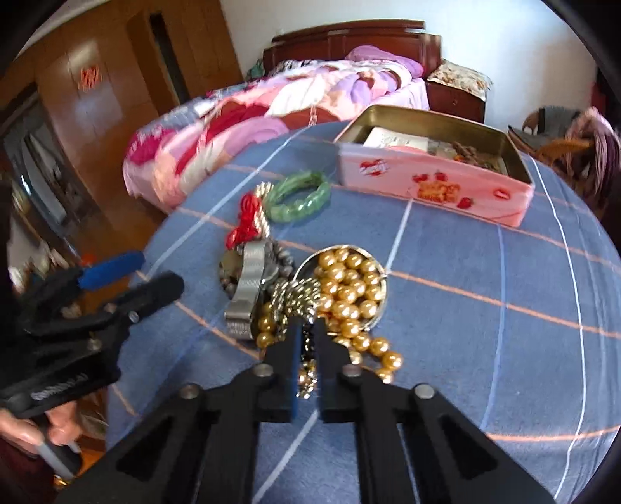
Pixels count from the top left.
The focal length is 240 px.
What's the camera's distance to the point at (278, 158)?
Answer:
About 26.6 centimetres.
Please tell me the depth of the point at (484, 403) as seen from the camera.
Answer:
I'd estimate 7.9 centimetres.
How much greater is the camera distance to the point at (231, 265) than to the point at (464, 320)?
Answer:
My estimate is 4.5 centimetres.
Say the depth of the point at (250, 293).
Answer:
Estimated at 13.4 centimetres.
